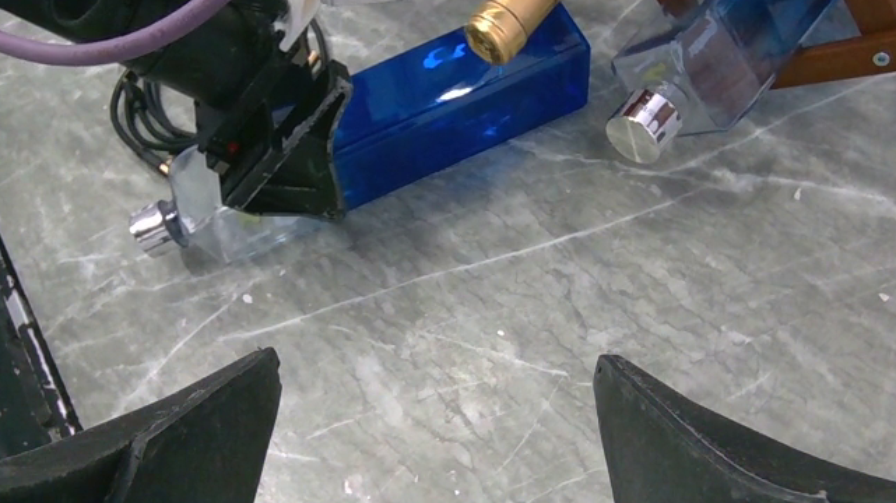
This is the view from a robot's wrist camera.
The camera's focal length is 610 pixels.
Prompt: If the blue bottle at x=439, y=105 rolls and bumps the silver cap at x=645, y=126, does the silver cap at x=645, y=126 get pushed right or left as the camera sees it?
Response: Right.

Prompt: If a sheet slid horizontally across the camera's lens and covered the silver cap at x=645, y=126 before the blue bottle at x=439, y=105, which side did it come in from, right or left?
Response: Right.

